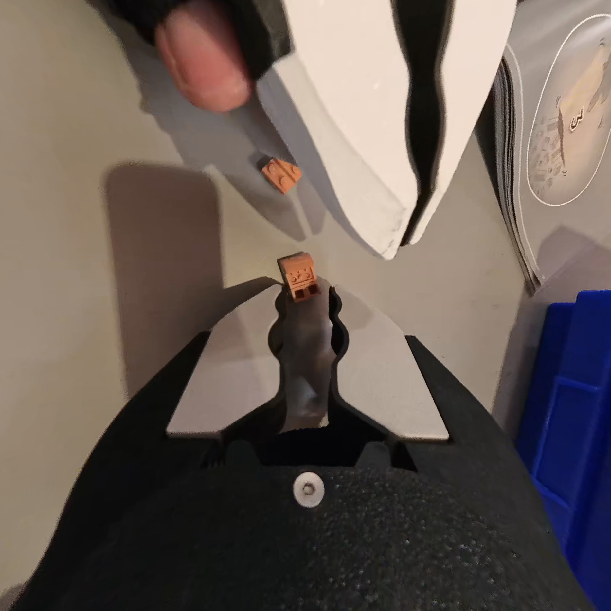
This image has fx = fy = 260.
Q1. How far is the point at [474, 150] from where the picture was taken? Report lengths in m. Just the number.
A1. 0.176

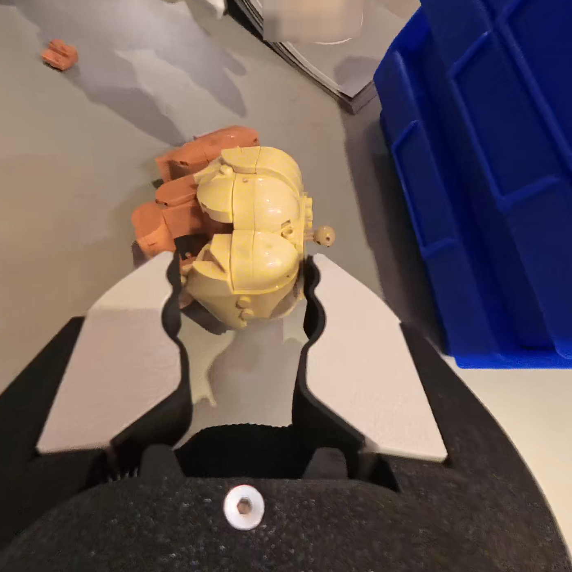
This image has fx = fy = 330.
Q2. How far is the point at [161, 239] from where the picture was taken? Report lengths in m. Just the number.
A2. 0.133

